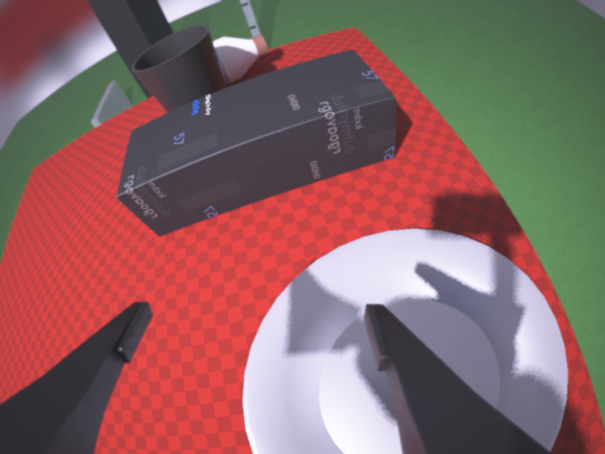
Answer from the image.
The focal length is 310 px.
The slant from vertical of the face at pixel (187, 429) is 90 deg.
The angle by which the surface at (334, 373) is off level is 0 deg.
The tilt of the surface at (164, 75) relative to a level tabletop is 83 deg.
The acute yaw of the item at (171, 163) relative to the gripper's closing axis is 13 deg.
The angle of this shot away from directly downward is 33 deg.
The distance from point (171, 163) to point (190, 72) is 0.09 m.
